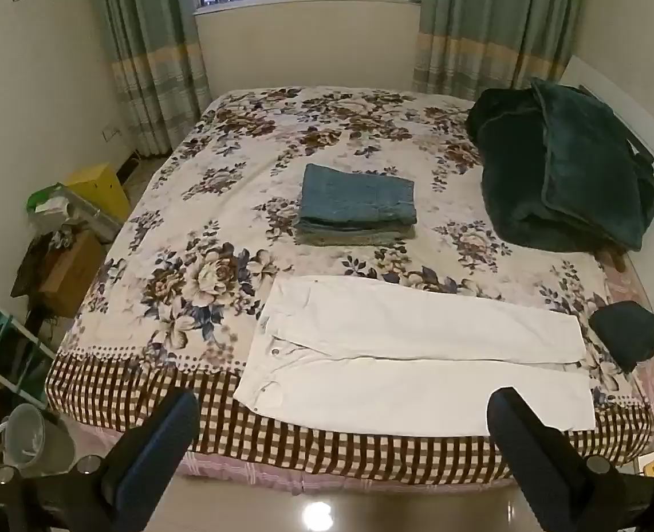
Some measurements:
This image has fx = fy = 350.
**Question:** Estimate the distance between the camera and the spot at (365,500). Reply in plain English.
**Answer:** Seen from the camera, the spot at (365,500) lies at a depth of 89.6 cm.

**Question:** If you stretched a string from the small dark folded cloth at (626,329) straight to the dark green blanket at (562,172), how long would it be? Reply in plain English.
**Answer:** The segment joining the small dark folded cloth at (626,329) and the dark green blanket at (562,172) has a length of 48.7 cm.

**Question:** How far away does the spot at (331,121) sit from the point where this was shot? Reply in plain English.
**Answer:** The spot at (331,121) sits 140.7 cm from the camera.

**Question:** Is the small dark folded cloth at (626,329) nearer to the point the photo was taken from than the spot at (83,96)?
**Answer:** yes

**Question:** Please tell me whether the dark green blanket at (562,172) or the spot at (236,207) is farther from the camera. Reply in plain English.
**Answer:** From the camera's viewpoint, the farther of the dark green blanket at (562,172) and the spot at (236,207) is the spot at (236,207).

